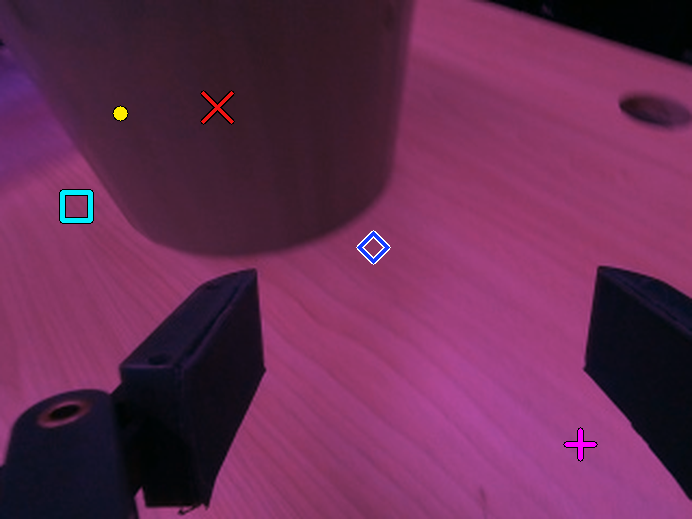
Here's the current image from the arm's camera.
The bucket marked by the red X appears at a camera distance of 173 millimeters.
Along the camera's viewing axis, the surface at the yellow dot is 177 millimeters out.
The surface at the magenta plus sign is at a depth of 163 millimeters.
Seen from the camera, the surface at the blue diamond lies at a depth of 236 millimeters.
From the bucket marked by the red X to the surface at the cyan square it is 144 millimeters.
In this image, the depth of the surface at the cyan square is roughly 271 millimeters.
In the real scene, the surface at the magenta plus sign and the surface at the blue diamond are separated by 125 millimeters, point to point.
